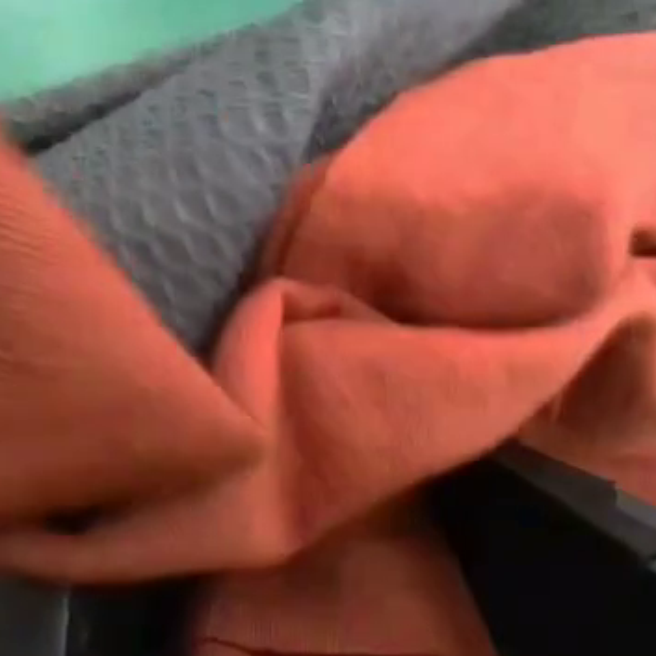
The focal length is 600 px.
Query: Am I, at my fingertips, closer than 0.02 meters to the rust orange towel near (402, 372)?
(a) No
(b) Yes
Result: a
